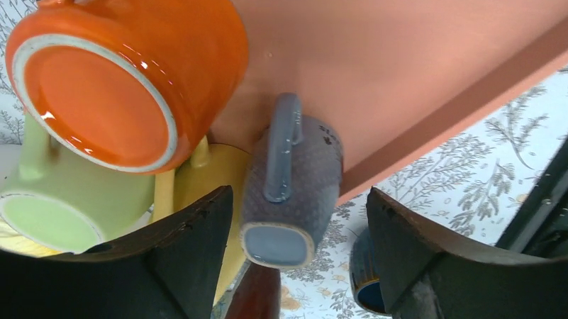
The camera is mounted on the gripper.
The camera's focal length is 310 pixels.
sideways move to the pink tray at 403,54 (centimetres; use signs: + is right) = 6
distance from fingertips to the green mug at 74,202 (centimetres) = 12
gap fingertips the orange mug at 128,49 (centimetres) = 9
